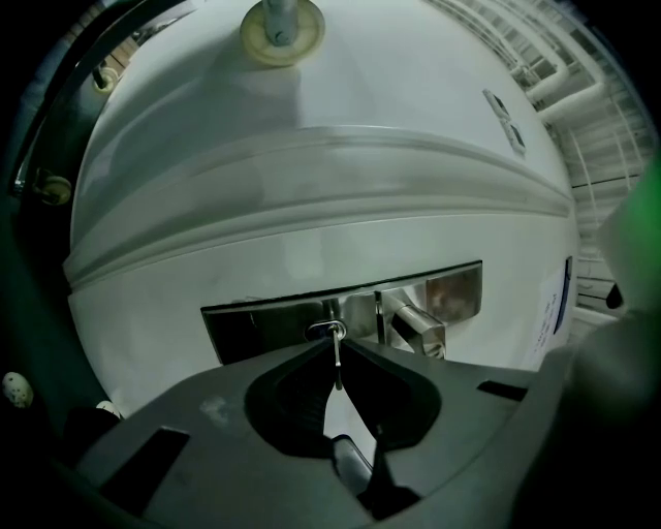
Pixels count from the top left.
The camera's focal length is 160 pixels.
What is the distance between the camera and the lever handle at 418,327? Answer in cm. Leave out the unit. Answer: 10
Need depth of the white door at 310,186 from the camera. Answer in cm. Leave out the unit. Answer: 14
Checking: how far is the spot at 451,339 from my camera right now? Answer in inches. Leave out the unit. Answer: 6
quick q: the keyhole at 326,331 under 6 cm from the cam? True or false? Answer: false
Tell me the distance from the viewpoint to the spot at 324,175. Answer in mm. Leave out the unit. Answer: 138
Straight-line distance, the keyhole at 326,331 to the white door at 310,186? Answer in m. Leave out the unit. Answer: 0.13
